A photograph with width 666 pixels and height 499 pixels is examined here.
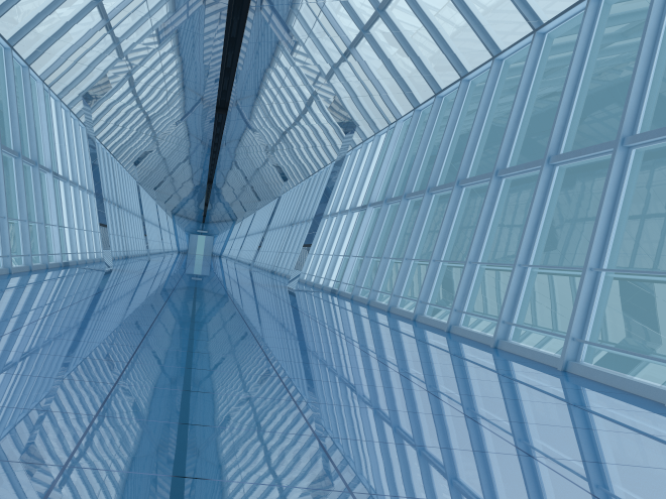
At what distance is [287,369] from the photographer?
6.81 metres

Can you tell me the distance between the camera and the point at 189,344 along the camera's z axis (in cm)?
775

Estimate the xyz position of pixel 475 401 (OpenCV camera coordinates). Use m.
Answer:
(0.91, 0.91, 6.26)

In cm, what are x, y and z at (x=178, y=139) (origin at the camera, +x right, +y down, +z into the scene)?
(-464, -313, 2608)

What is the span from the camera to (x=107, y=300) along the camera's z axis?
11828 mm

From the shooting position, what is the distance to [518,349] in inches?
412

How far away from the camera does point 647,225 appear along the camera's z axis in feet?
110

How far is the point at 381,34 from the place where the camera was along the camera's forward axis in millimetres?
12389

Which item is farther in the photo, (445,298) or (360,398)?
(445,298)

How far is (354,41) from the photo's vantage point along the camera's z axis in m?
12.7

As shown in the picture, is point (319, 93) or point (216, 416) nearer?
point (216, 416)

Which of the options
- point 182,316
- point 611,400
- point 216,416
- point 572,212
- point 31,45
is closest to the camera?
point 216,416

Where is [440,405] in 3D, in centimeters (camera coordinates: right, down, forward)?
(64, 88, 590)

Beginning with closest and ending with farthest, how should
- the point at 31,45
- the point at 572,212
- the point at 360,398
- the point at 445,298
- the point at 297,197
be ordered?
the point at 360,398, the point at 31,45, the point at 445,298, the point at 572,212, the point at 297,197

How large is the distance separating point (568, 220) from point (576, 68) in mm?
20083

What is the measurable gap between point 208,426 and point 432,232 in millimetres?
26175

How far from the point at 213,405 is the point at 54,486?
6.10 ft

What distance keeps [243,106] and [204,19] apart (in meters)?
6.91

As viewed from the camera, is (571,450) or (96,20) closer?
(571,450)

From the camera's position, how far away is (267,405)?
16.9ft

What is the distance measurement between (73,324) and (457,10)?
635 centimetres

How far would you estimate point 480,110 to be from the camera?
1527cm

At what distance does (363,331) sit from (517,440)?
6.48 meters
